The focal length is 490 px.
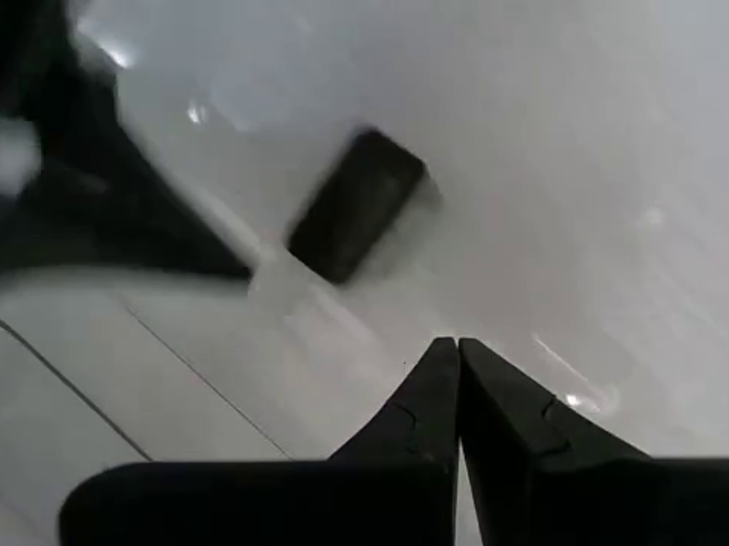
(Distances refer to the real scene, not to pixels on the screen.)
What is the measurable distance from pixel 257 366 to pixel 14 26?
7.69 inches

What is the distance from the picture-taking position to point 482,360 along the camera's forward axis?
9.0 cm

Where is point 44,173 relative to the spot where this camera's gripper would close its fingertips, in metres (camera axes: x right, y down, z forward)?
(-0.105, -0.045, 0.030)

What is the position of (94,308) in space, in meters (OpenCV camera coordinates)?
(-0.158, 0.021, 0.304)

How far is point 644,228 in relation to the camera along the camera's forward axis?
9.41 inches

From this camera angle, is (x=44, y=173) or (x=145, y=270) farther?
(x=145, y=270)

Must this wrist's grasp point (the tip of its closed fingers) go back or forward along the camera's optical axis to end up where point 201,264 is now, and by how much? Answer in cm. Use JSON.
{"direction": "forward", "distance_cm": 6.0}

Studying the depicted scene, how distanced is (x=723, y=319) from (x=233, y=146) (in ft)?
0.909

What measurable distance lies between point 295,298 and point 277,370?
4.3 cm

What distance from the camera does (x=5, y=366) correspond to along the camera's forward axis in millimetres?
318

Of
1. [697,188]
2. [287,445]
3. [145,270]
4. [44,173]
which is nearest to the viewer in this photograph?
[44,173]

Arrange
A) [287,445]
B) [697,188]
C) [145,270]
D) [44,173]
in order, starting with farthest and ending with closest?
[287,445] → [697,188] → [145,270] → [44,173]

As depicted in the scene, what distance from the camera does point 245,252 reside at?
0.284m

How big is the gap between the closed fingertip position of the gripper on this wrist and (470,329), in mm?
157

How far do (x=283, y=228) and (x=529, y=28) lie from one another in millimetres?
168

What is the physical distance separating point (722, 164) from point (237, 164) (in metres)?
0.255

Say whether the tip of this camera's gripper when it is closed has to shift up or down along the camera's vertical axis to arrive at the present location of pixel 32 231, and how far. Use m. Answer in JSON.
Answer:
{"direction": "up", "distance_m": 0.030}

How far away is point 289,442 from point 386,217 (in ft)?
0.455

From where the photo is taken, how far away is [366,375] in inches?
10.73

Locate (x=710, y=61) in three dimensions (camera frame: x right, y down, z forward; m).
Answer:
(0.172, -0.106, 0.229)

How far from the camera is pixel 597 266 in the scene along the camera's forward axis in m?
0.245

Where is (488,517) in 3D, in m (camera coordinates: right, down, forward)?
(0.020, 0.039, 0.077)

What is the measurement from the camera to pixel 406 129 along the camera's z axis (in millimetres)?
262

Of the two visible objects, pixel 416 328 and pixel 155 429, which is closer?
pixel 416 328

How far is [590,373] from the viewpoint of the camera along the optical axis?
9.76 inches

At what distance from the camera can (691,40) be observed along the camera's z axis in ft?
0.755

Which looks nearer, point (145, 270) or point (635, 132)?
point (145, 270)
